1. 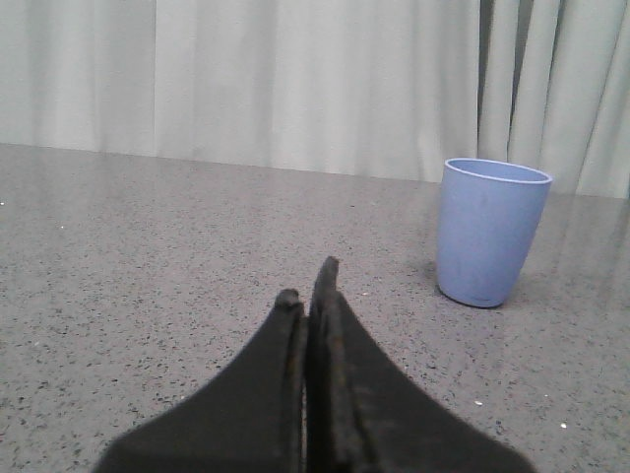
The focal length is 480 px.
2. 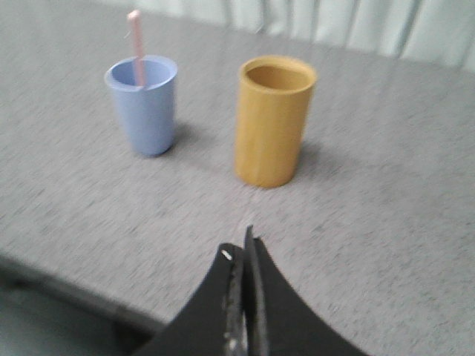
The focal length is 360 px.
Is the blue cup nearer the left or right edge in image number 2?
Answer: left
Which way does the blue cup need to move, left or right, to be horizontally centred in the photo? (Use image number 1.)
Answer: left
